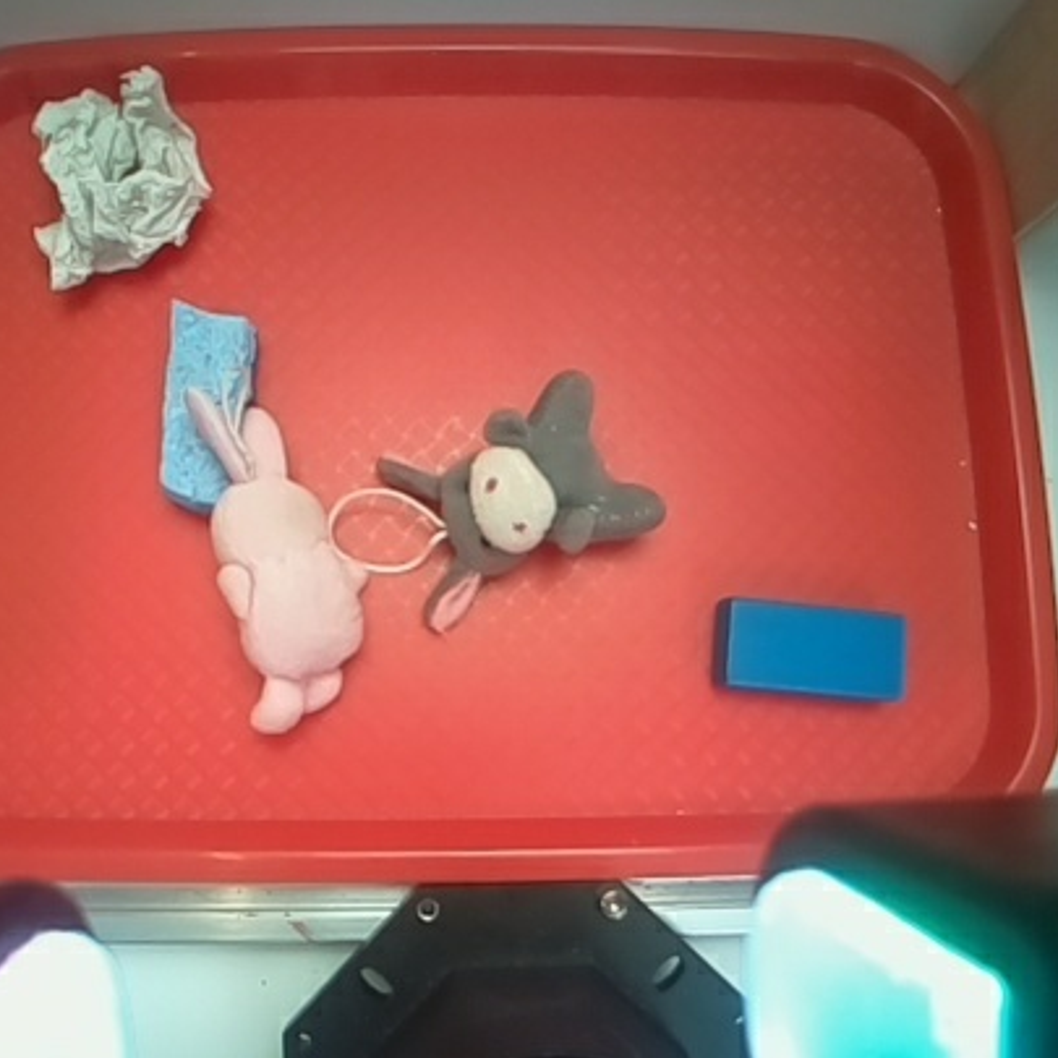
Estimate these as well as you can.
Find the depth of the blue sponge.
0.29 metres from the camera.
Find the depth of the pink rabbit.
0.27 metres from the camera.
Find the depth of the red tray.
0.30 metres from the camera.
Find the depth of the blue block.
0.29 metres from the camera.
Find the depth of the grey plush mouse.
0.27 metres from the camera.
Find the depth of the white paper.
0.30 metres from the camera.
